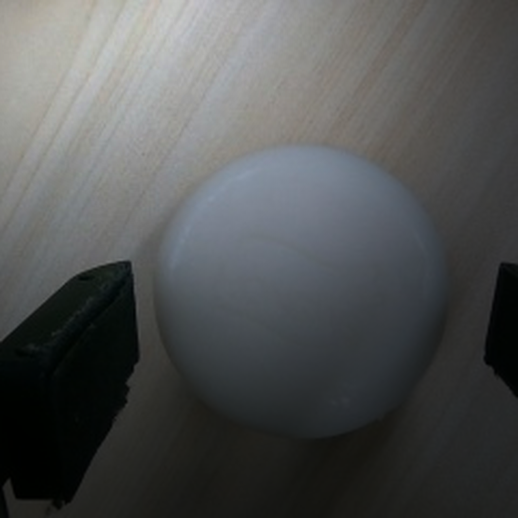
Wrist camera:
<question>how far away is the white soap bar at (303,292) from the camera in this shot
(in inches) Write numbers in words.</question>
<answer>Four inches.</answer>
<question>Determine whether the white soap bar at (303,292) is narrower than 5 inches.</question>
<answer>Yep.</answer>
